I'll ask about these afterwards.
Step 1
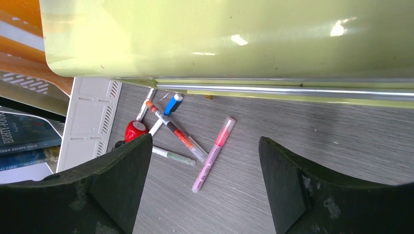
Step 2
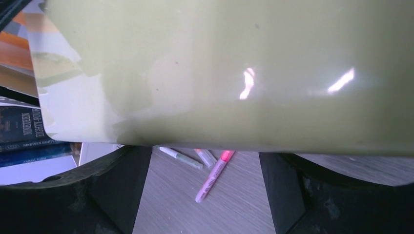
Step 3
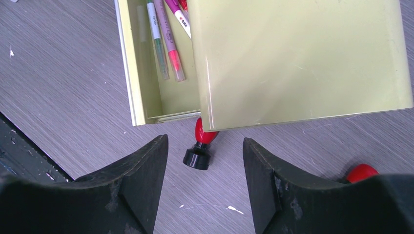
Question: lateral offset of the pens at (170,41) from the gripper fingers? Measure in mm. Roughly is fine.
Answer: Left 46 millimetres.

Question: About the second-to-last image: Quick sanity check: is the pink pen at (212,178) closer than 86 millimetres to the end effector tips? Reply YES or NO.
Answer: NO.

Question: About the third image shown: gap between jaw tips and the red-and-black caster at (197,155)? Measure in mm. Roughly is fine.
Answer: Approx. 168 millimetres.

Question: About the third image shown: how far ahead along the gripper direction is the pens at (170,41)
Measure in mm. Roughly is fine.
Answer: Approx. 163 millimetres.

